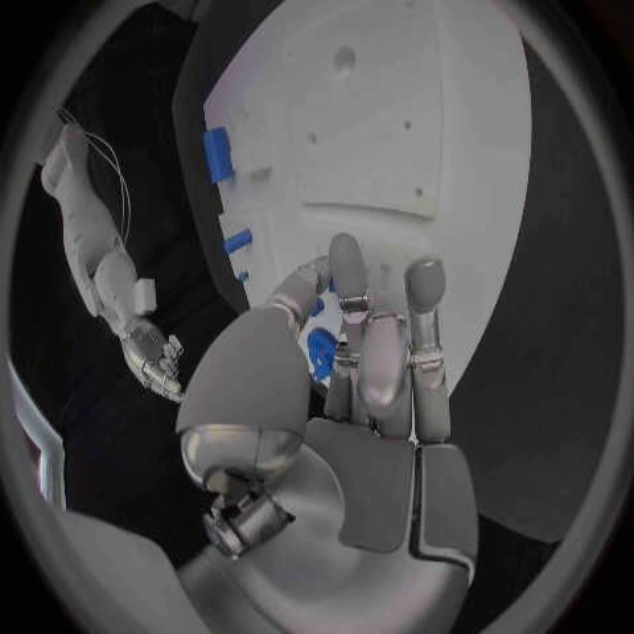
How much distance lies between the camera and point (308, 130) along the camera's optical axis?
0.110 m

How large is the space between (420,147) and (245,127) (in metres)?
0.171

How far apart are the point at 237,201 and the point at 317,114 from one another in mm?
172

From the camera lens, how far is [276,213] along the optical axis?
181mm

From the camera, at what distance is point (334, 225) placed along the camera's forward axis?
0.140 m

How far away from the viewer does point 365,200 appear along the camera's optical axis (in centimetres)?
11.1

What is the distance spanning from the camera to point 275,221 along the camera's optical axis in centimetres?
18.8

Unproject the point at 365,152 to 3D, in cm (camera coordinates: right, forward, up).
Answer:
(2.8, 9.6, 8.5)

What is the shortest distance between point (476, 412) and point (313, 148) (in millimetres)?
242

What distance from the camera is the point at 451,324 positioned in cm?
11.4

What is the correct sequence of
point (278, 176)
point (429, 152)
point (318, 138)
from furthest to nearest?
point (278, 176), point (318, 138), point (429, 152)

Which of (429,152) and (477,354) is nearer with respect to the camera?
(429,152)

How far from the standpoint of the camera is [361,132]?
0.298 ft

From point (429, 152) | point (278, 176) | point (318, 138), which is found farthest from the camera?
point (278, 176)

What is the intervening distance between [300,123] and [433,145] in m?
0.099

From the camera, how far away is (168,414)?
0.692m

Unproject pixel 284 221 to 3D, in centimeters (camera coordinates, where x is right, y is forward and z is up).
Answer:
(-3.8, 17.8, 8.2)

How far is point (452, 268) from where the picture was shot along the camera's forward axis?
3.90 inches

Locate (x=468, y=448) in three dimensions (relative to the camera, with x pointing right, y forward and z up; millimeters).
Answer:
(178, 152, -126)

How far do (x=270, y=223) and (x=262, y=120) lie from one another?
3.64 inches

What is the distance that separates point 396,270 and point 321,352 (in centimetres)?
12.9

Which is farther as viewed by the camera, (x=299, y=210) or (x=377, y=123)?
(x=299, y=210)

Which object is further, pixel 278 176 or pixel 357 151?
pixel 278 176
